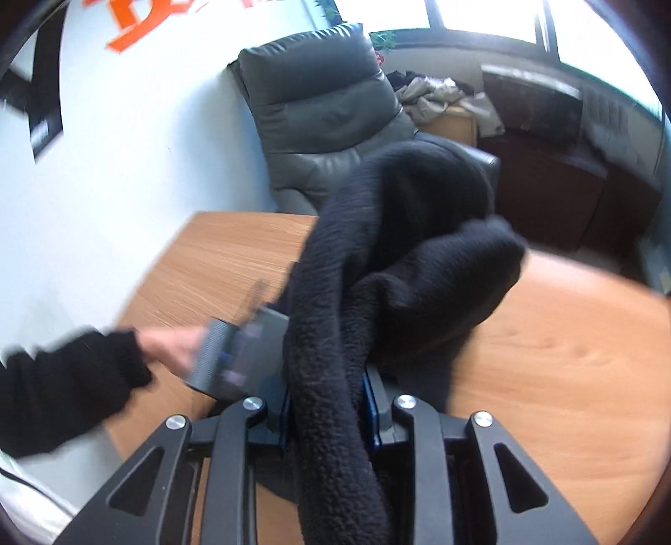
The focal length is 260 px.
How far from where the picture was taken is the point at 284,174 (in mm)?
895

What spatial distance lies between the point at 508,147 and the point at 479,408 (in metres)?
1.179

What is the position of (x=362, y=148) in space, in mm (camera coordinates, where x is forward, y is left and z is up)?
(939, -135, 541)

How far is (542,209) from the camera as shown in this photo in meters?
0.920

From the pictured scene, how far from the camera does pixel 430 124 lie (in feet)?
3.123

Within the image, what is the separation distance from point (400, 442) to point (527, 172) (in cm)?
129.0

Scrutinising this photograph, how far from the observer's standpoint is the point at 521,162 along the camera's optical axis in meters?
0.821

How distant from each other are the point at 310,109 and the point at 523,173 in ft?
3.172

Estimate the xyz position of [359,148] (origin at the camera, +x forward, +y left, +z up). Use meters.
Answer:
(0.936, -0.123, 0.539)

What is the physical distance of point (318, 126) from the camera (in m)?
0.829

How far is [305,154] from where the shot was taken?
0.877m

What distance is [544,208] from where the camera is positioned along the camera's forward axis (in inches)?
35.79

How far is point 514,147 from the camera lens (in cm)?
86.3

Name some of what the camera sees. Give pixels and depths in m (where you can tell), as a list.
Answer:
- white wall [139, 138]
- black knitted sleeve [63, 403]
- dark wooden cabinet [558, 168]
- round wooden table [554, 377]
- grey leather armchair [327, 109]: 0.801 m
